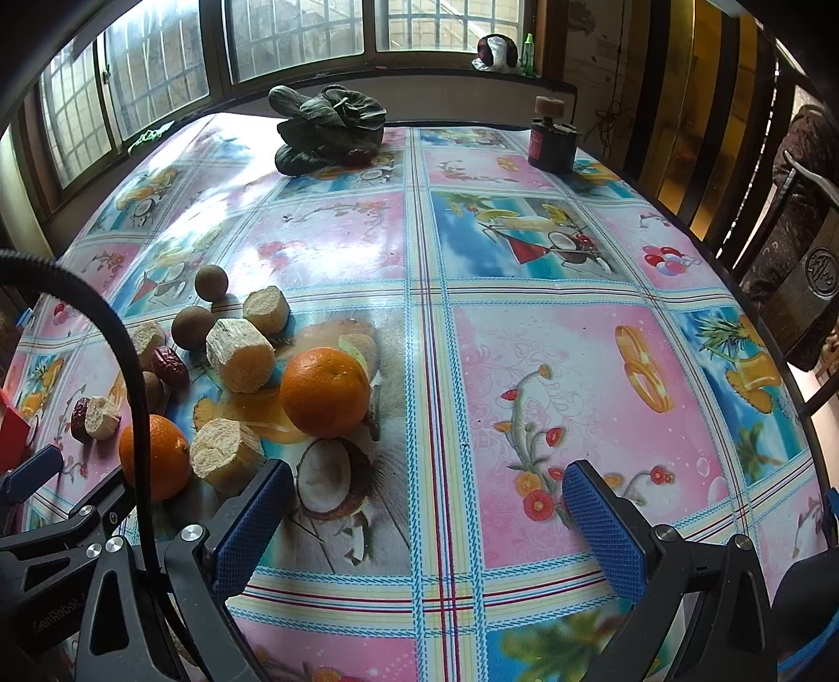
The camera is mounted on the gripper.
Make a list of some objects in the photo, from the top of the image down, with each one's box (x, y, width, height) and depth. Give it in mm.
green leafy vegetable: [268, 86, 118, 90], 276 mm
brown round nut: [195, 265, 34, 37], 162 mm
beige cut root chunk: [243, 285, 46, 50], 146 mm
brown round nut: [171, 306, 44, 44], 139 mm
beige cut root chunk: [206, 318, 69, 75], 120 mm
beige cut root chunk: [130, 321, 35, 51], 139 mm
brown round nut: [152, 346, 37, 42], 127 mm
orange fruit: [279, 347, 91, 91], 105 mm
brown round nut: [143, 371, 21, 42], 120 mm
orange fruit: [119, 414, 73, 88], 91 mm
beige cut root chunk: [190, 418, 75, 79], 100 mm

